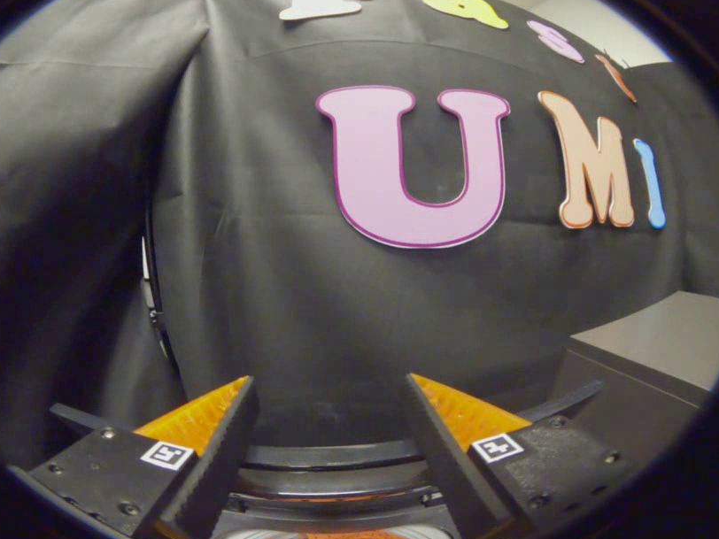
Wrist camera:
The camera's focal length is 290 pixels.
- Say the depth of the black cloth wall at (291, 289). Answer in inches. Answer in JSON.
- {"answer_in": 16.5}
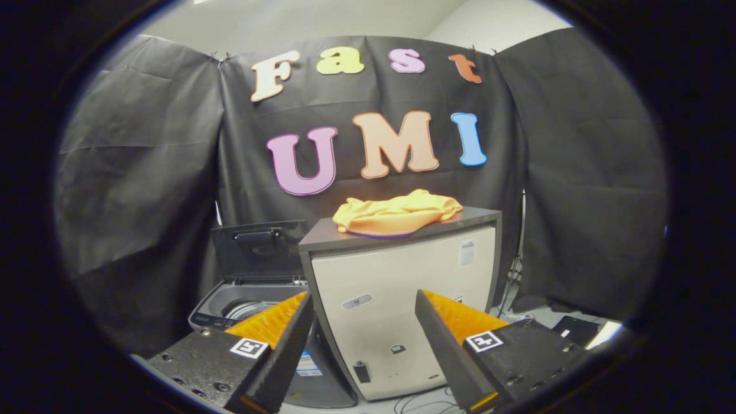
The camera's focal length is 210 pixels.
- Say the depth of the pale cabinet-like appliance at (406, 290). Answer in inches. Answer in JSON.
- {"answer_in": 12.7}
